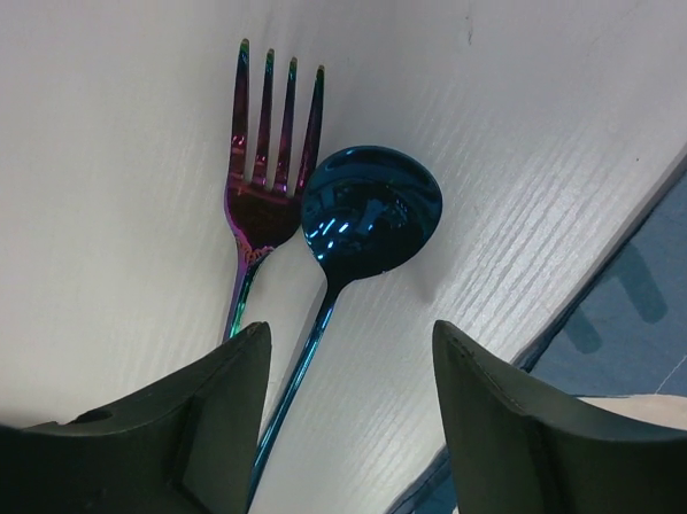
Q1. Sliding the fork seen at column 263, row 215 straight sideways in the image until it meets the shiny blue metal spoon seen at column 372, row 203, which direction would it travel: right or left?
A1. right

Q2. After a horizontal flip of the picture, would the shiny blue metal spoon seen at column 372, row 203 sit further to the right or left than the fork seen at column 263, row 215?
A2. left

